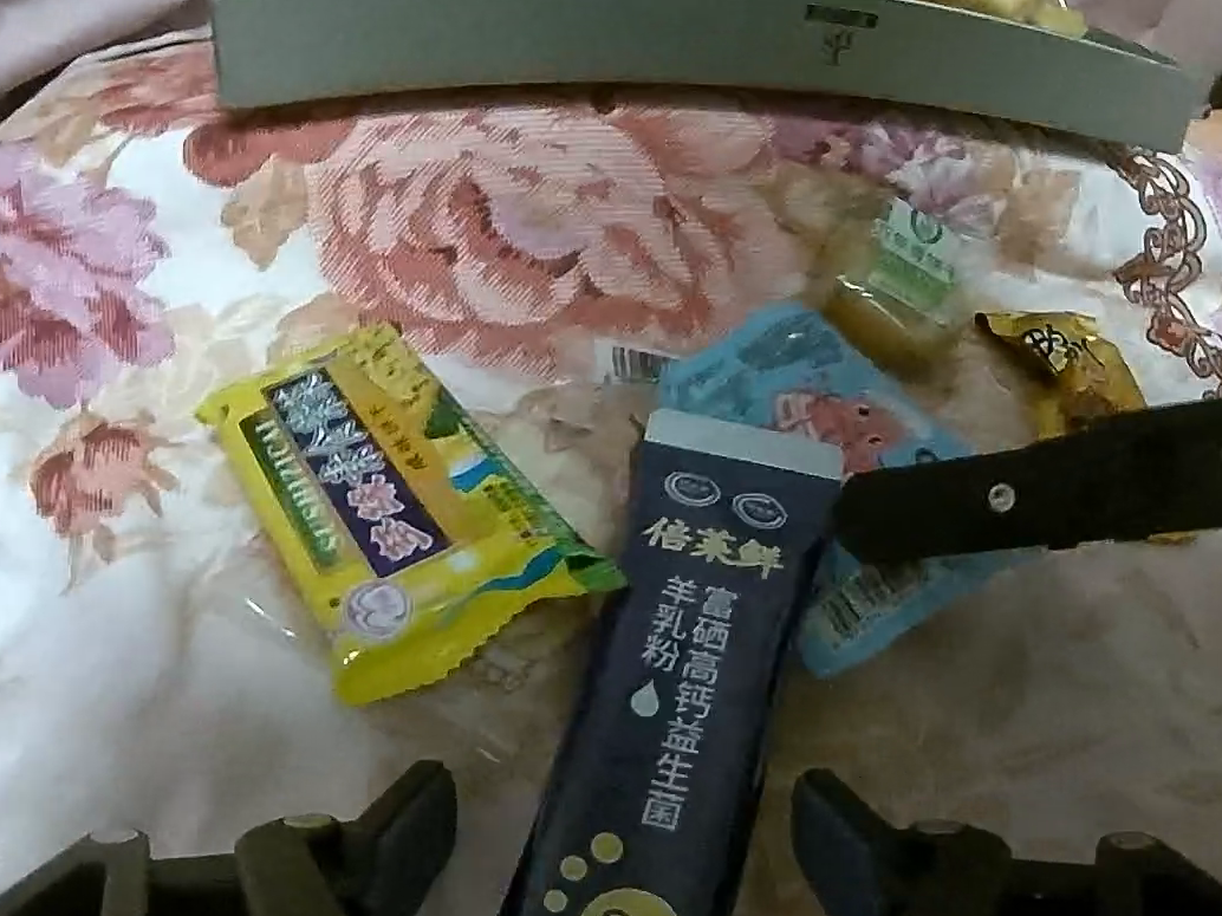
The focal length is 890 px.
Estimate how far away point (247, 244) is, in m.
0.24
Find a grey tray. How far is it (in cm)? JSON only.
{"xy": [613, 57], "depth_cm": 22.1}
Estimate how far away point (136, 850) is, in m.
0.08
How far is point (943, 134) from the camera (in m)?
0.26
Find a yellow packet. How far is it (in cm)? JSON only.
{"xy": [402, 518], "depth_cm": 16.5}
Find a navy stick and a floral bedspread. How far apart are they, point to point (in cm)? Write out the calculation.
Navy stick: at (674, 694), depth ≈ 14.3 cm
Floral bedspread: at (59, 518), depth ≈ 19.2 cm
Gap in the image plane ≈ 15.5 cm
Depth gap = 19.2 - 14.3 = 4.9 cm
Total distance = sqrt(gap in the image plane^2 + depth gap^2) = sqrt(15.5^2 + 4.9^2) = 16.3 cm
